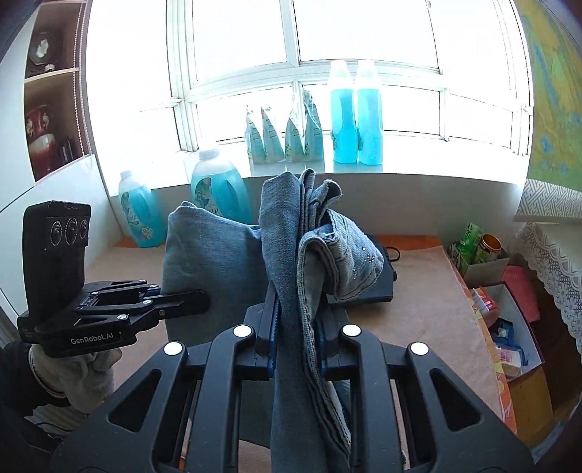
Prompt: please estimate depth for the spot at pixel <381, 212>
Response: About 565 millimetres

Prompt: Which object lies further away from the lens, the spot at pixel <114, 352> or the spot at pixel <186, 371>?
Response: The spot at pixel <114, 352>

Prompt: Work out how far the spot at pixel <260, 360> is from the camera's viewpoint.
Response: About 70 millimetres

